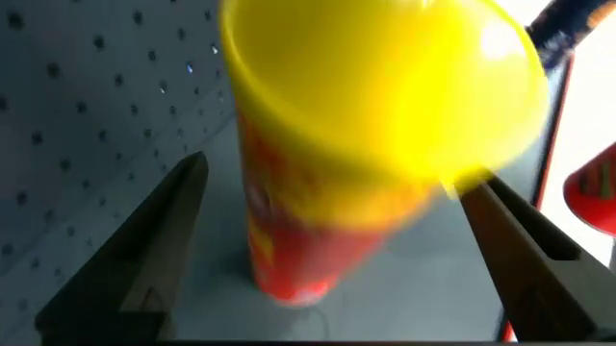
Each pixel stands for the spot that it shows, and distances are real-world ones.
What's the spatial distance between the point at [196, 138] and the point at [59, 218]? 0.117 m
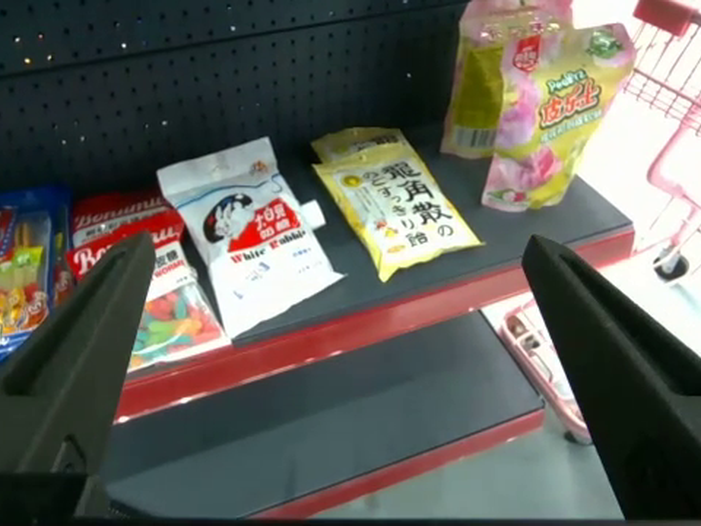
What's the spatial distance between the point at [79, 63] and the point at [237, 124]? 0.193 m
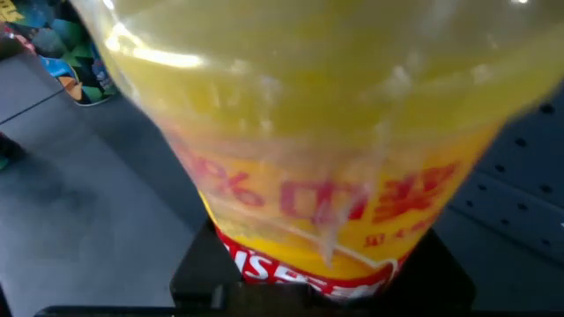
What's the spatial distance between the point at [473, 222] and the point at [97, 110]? 0.421 m
